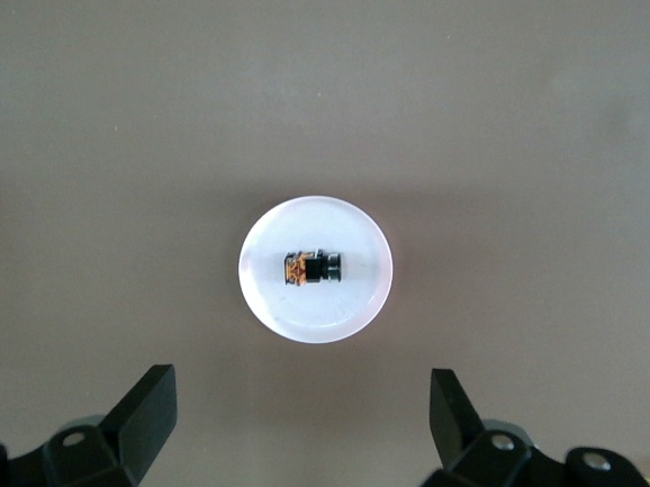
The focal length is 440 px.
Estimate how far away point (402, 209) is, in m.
0.527
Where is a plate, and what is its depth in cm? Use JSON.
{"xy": [324, 312], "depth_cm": 54.5}
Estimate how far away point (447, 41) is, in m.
0.492
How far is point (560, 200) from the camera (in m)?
0.527
